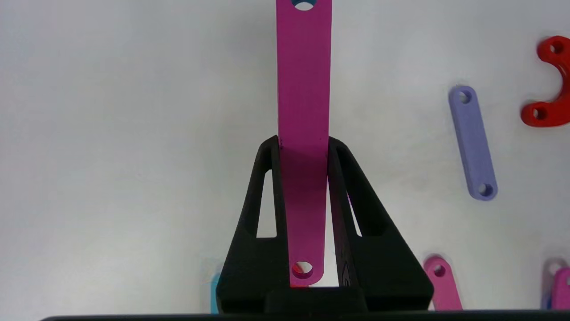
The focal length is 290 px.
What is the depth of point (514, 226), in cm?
21.9
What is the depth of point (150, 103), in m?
0.223
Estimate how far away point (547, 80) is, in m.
0.220
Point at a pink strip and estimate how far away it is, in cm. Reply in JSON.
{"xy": [303, 80], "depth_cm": 11.3}
